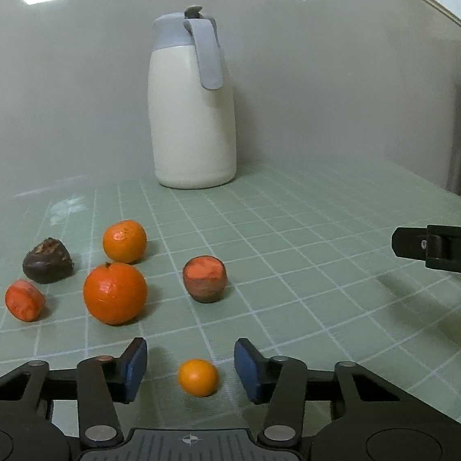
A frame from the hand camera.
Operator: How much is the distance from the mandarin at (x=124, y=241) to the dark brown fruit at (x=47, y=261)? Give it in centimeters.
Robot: 6.9 centimeters
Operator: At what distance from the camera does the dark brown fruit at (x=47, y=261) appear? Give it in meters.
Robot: 0.236 meters
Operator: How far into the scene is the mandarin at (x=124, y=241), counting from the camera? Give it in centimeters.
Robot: 24.4 centimeters
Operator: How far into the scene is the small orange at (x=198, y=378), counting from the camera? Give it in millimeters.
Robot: 140 millimeters
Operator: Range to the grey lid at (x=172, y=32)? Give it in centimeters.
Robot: 30.9 centimeters
